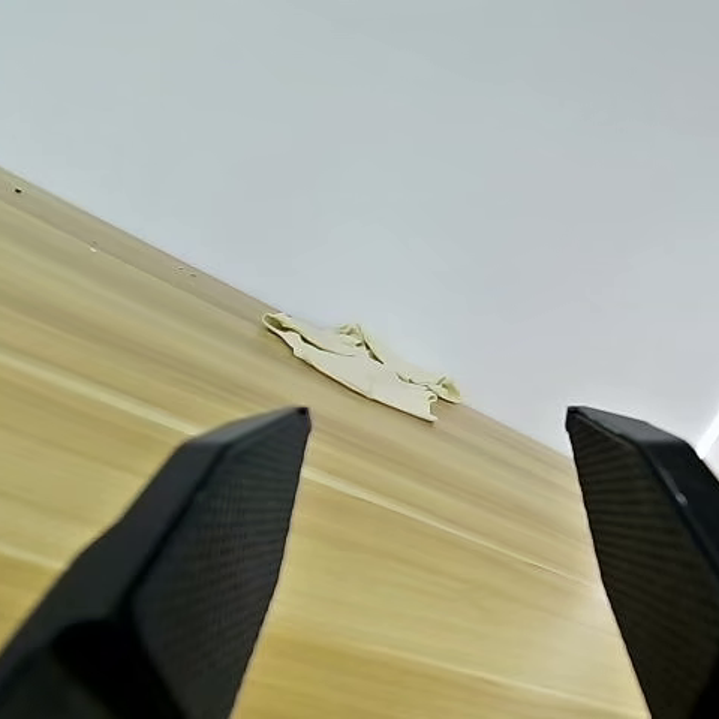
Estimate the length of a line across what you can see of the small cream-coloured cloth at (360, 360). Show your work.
True size ~ 23.3 cm
Edges: (277, 313), (433, 402)
Size in pixels = sqrt((433 - 277)**2 + (402 - 313)**2) = 180 px
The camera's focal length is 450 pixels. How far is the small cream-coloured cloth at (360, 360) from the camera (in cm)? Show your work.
Depth = focal length * true size / size in pixels = 450 * 23.3 / 180 = 58.2 cm
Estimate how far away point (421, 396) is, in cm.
60.5
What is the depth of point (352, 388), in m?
0.515
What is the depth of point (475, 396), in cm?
68.7
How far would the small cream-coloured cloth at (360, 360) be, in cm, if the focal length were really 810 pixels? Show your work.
Depth = focal length * true size / size in pixels = 810 * 23.3 / 180 = 104.8 cm
